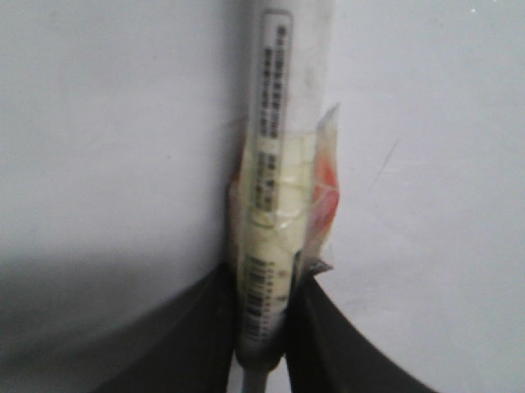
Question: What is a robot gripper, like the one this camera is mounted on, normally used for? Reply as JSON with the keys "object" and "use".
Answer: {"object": "robot gripper", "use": "grasping and moving things"}

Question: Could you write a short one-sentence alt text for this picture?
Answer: A blurry close-up of a long, pale stick-like object with dark markings, in front of something reddish on a light surface.

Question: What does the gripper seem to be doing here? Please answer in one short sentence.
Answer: It seems to be holding or reaching for something over a pale surface, though the exact task isn't clear.

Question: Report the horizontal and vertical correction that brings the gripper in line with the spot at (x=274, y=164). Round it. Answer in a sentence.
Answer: You point straight at the spot at (x=274, y=164) after moving 0cm to the right and 5cm up.

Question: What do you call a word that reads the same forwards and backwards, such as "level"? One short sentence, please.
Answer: A word that reads the same in both directions is called a palindrome.

